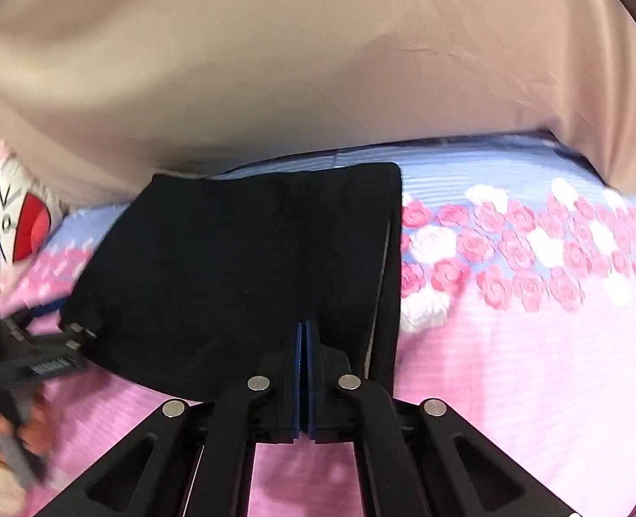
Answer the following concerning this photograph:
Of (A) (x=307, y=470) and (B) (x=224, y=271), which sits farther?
(B) (x=224, y=271)

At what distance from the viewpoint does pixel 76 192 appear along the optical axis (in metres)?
0.376

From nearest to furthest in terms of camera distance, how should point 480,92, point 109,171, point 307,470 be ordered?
point 307,470
point 480,92
point 109,171

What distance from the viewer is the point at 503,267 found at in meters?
0.165

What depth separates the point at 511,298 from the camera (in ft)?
0.490

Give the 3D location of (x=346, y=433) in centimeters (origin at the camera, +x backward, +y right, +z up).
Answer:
(-6.6, 0.8, -4.9)

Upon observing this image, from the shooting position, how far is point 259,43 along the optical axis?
14.3 centimetres

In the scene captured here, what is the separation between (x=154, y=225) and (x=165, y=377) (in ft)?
0.449

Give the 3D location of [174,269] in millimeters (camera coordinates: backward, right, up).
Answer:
(-187, -109, -8)

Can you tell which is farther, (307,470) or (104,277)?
(104,277)

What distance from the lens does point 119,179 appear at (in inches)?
13.34

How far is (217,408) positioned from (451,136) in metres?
0.299

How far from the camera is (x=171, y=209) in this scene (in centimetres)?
22.6

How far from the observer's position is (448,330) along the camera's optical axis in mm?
149

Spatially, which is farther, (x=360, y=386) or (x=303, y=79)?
(x=303, y=79)

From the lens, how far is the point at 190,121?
20.6cm

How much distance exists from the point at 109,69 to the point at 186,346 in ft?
0.797

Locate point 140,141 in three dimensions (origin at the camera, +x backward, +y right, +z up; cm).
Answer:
(-23.1, -19.1, 12.8)

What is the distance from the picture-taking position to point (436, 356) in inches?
5.55

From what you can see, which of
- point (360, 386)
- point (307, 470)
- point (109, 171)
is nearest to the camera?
point (360, 386)

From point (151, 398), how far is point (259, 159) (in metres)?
0.245

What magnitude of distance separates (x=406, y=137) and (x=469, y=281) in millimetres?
161
